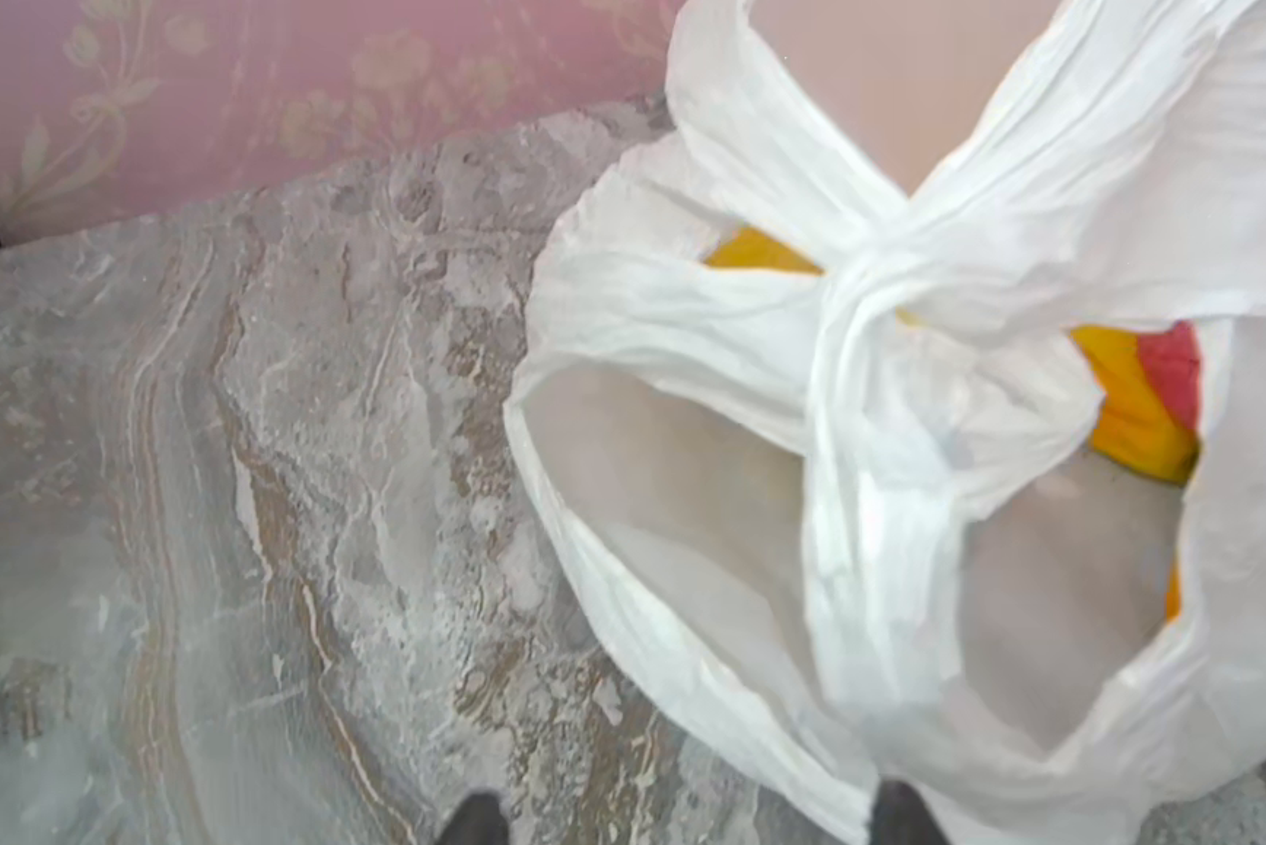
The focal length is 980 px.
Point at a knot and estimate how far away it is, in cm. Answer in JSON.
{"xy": [868, 323], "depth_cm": 18.5}
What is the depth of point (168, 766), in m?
0.308
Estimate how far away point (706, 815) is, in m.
0.301
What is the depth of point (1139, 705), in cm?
20.5
